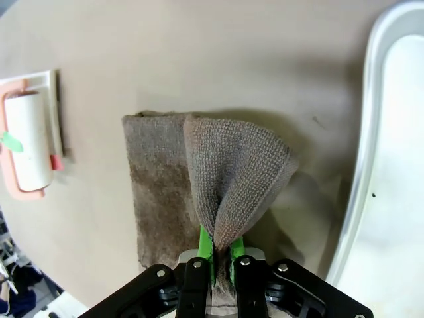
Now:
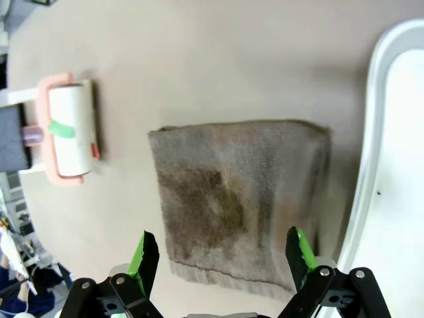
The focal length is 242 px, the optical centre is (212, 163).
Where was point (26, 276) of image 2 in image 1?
[6, 275]
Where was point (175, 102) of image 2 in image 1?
[141, 93]
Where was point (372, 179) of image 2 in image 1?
[366, 182]
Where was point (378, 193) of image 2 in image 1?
[373, 195]
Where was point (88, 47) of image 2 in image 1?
[52, 35]
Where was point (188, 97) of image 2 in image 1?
[155, 87]
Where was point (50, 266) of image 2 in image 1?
[30, 264]
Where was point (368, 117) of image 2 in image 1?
[366, 112]
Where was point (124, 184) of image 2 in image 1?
[90, 184]
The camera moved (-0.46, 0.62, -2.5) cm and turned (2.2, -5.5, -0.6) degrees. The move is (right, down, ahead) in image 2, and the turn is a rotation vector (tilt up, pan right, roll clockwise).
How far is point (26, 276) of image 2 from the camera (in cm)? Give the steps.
Same point in image 1: (6, 275)
Lens distortion: too large to triangulate
Estimated depth ≈ 146.1 cm
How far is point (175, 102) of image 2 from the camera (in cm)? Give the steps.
Same point in image 1: (141, 93)
Lens distortion: too large to triangulate
Estimated depth ≈ 21.9 cm
